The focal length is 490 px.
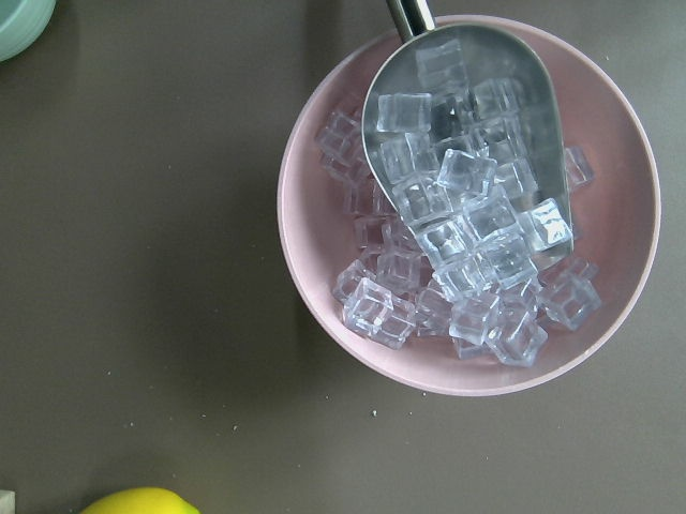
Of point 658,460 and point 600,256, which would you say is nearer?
point 600,256

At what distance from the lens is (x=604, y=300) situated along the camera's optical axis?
27.1 cm

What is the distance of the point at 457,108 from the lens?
26.7 centimetres

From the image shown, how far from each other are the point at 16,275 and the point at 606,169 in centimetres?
40.0

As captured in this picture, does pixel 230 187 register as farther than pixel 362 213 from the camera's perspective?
Yes

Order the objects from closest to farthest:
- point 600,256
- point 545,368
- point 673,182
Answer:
point 545,368 < point 600,256 < point 673,182

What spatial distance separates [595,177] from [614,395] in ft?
0.52

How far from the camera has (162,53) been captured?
1.183ft

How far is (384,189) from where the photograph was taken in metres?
0.27

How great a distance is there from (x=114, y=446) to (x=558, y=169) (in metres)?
0.34

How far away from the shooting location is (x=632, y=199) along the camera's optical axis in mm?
271

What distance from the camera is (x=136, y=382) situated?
351 mm

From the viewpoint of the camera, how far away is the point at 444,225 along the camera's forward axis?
0.27 meters

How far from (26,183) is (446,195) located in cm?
30.1

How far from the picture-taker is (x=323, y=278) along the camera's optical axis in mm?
297

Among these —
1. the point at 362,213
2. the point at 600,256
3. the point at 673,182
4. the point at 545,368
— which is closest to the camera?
the point at 545,368

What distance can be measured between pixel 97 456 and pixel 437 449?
24.1 cm

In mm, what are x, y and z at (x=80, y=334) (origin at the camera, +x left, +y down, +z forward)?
(188, 57, 353)

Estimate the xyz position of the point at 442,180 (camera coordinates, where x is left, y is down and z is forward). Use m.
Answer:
(-0.053, -0.040, 0.267)

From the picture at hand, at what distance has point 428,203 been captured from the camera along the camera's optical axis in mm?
269

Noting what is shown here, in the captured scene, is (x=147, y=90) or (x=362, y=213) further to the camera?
(x=147, y=90)

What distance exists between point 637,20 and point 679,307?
0.21 meters

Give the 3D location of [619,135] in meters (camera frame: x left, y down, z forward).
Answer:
(-0.151, -0.066, 0.270)
